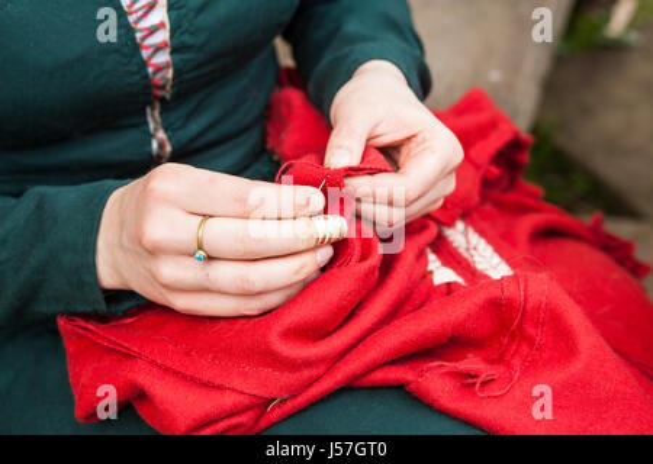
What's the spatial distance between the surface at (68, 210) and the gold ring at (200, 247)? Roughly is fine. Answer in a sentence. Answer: My estimate is 8 centimetres.
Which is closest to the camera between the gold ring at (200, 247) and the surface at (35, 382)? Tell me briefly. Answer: Going with the gold ring at (200, 247).
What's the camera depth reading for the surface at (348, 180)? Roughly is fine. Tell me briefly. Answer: 35 centimetres or so.
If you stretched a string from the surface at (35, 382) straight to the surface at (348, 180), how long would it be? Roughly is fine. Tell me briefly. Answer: Best guess: 21 centimetres.
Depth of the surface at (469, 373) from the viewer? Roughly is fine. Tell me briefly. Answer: Around 34 centimetres.
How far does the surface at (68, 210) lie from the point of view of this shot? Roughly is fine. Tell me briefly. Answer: Roughly 34 centimetres from the viewpoint.
